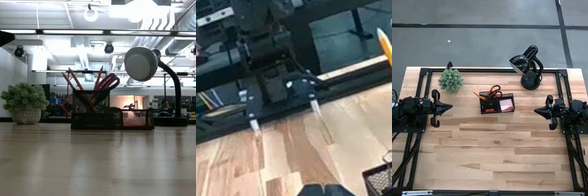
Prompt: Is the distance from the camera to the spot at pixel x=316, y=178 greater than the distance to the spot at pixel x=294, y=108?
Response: no

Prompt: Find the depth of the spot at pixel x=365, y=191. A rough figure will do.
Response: 448 mm

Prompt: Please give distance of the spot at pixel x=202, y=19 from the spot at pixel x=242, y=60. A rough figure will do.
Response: 163 mm

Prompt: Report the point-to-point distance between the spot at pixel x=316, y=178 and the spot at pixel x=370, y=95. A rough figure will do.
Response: 245 mm

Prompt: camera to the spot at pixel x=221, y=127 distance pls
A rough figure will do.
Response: 746 mm

